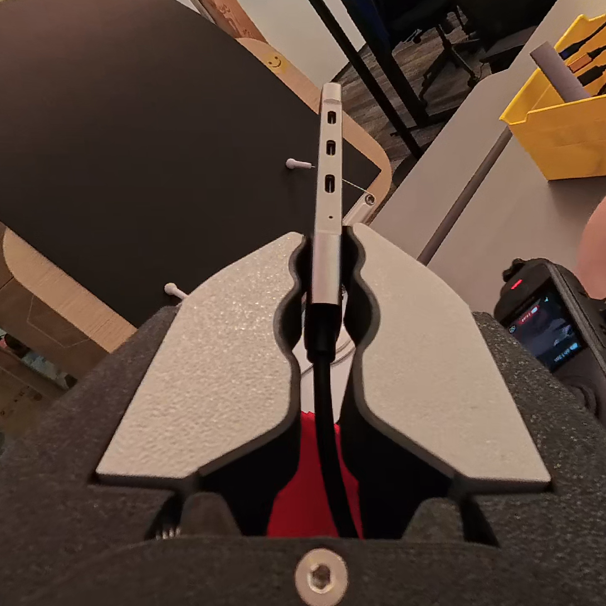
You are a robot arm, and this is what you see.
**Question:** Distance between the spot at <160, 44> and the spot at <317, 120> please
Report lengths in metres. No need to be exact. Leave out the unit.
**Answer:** 0.18

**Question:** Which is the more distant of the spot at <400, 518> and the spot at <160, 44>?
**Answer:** spot at <160, 44>

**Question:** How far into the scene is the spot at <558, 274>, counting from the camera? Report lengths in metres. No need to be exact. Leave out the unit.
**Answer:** 0.21

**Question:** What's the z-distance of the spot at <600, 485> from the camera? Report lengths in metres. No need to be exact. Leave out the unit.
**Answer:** 0.06

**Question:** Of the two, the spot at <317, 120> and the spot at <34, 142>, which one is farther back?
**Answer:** spot at <317, 120>

